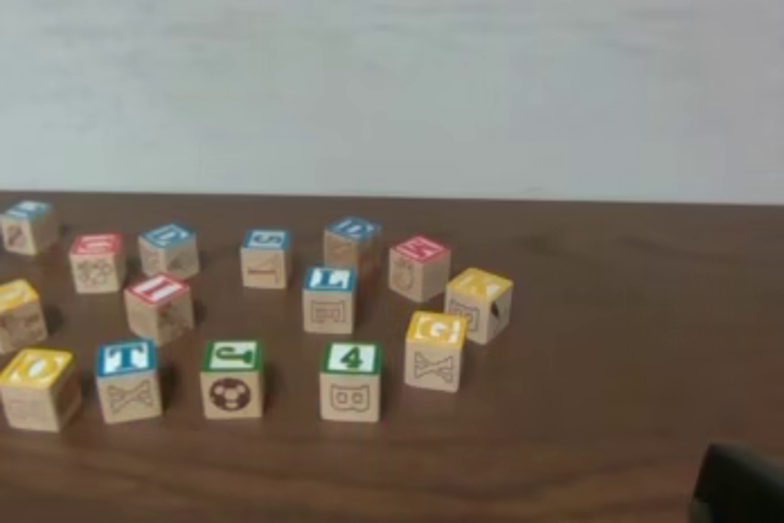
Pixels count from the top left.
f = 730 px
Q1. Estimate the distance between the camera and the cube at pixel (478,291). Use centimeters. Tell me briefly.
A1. Close to 43.1 centimeters.

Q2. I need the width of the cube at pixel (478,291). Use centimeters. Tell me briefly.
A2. Just about 3.7 centimeters.

